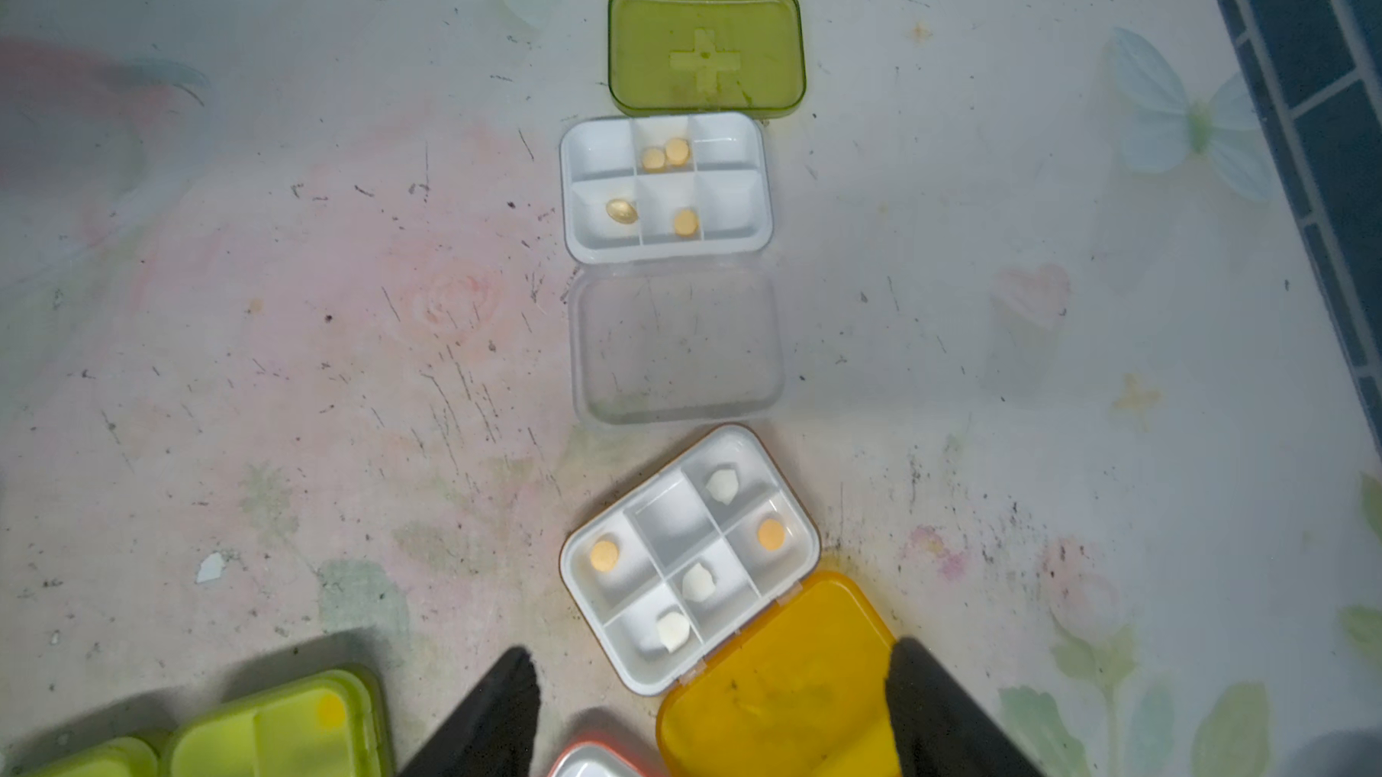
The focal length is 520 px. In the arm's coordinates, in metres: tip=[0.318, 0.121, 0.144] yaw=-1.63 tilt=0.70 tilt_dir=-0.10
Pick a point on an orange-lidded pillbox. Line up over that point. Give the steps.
Orange-lidded pillbox: pixel (690, 562)
Going straight down, the gripper lands at: (688, 571)
Error right in the image ~ 0.001 m
Error up in the image ~ 0.003 m
Image right, in the arm's axes = (cos(yaw), sin(yaw)) = (cos(-1.63), sin(-1.63)) = (-0.059, -0.998)
Image up, in the arm's axes = (-sin(yaw), cos(yaw)) = (0.998, -0.059)
Move = error right * image right + error up * image up = 0.001 * (-0.059, -0.998) + 0.003 * (0.998, -0.059) = (0.003, -0.001) m
Goal = tip + move = (0.318, 0.121) + (0.003, -0.001) = (0.321, 0.120) m
Length of the move = sqrt(0.003**2 + (-0.001)**2) = 0.003 m
Already lined up (within 0.02 m)? 0.003 < 0.02, so yes
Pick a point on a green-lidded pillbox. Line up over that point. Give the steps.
Green-lidded pillbox: pixel (706, 51)
Going straight down, the gripper lands at: (688, 571)
Error right in the image ~ 0.007 m
Error up in the image ~ 0.243 m
Image right, in the arm's axes = (cos(yaw), sin(yaw)) = (cos(-1.63), sin(-1.63)) = (-0.059, -0.998)
Image up, in the arm's axes = (-sin(yaw), cos(yaw)) = (0.998, -0.059)
Move = error right * image right + error up * image up = 0.007 * (-0.059, -0.998) + 0.243 * (0.998, -0.059) = (0.242, -0.021) m
Goal = tip + move = (0.318, 0.121) + (0.242, -0.021) = (0.560, 0.100) m
Length of the move = sqrt(0.242**2 + (-0.021)**2) = 0.243 m
Already lined up (within 0.02 m)? 0.243 >= 0.02, so no
